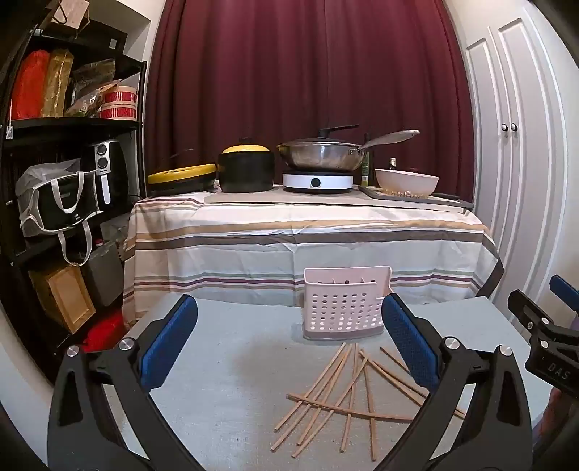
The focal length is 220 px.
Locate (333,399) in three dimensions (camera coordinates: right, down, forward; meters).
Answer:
(0.072, 0.274, 0.293)

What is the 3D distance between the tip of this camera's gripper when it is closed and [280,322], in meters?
0.398

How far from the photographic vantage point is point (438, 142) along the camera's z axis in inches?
34.78

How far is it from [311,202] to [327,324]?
1.176 feet

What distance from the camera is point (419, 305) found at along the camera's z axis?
20.23 inches

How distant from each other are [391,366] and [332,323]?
0.509 feet

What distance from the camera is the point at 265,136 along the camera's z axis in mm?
1040

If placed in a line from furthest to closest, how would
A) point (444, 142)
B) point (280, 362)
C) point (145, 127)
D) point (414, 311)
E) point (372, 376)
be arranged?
point (145, 127) > point (444, 142) > point (414, 311) > point (280, 362) > point (372, 376)

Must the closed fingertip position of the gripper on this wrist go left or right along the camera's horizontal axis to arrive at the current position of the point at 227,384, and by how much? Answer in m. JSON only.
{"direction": "left", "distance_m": 0.110}

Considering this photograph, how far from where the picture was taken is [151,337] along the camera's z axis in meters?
0.070

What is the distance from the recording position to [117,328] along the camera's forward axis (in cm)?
63.6

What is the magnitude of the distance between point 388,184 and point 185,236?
66.1cm

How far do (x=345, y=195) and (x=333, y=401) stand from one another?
1.895 ft

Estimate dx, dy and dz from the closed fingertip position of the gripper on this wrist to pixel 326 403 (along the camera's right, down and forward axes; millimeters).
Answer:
(60, 242, 154)

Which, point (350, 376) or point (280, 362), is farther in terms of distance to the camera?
point (280, 362)

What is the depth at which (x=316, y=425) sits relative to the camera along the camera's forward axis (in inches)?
9.68

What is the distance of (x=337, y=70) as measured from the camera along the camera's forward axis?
0.856 metres

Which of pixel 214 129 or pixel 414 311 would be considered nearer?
pixel 414 311

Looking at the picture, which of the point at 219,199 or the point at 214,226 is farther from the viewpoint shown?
the point at 219,199

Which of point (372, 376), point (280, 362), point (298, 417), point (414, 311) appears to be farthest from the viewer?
point (414, 311)

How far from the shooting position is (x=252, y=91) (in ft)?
3.133

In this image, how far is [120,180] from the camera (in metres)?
0.758

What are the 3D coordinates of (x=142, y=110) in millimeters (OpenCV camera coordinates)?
(-730, -611, 794)

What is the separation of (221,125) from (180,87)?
1.149ft

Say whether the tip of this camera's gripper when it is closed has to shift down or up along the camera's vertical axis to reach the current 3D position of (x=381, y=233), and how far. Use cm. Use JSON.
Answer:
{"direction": "up", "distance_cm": 3.8}

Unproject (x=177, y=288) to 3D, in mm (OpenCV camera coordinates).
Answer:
(-379, 181, 666)

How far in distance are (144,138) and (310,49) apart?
3.193 feet
